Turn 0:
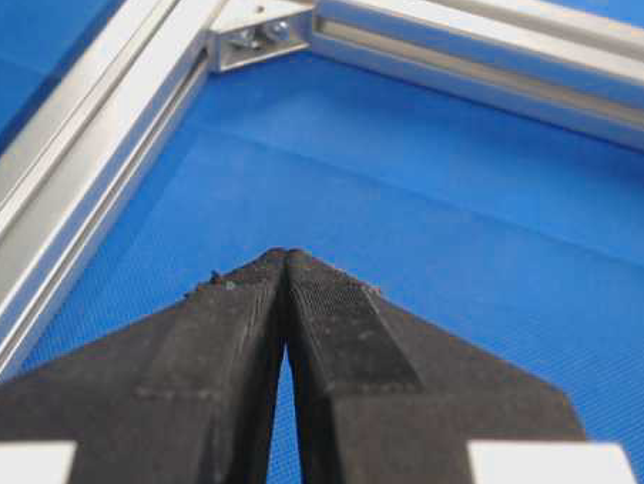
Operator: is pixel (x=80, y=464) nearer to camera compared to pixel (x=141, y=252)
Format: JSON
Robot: {"value": true}
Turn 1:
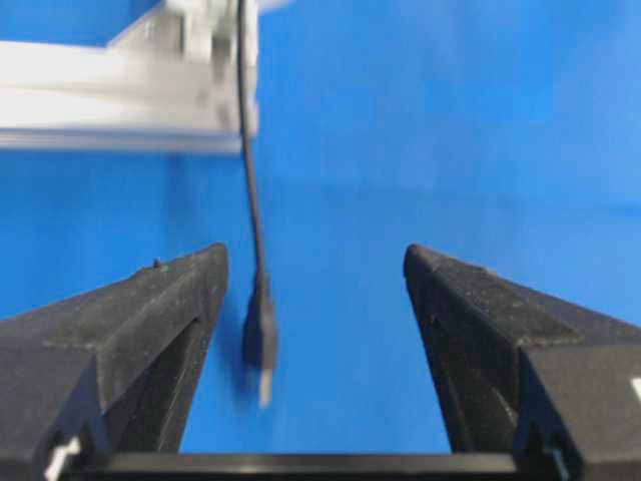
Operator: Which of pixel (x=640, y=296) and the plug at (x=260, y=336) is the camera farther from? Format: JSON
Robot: {"value": "pixel (x=640, y=296)"}
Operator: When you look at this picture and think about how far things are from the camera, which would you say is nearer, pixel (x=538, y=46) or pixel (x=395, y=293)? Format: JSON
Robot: {"value": "pixel (x=395, y=293)"}
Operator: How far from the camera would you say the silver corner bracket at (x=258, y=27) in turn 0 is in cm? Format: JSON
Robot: {"value_cm": 31.0}
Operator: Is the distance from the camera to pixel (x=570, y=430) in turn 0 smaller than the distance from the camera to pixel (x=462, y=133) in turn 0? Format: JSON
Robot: {"value": true}
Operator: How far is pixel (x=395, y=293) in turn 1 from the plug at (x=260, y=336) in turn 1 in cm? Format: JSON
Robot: {"value_cm": 6.6}
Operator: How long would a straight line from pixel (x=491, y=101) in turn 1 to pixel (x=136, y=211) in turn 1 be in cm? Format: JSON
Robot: {"value_cm": 17.4}
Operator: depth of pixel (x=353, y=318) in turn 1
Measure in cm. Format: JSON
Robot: {"value_cm": 26.8}
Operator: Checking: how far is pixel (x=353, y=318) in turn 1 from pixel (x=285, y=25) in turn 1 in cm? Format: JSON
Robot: {"value_cm": 13.6}
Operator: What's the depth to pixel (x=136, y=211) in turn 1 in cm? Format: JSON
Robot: {"value_cm": 25.7}
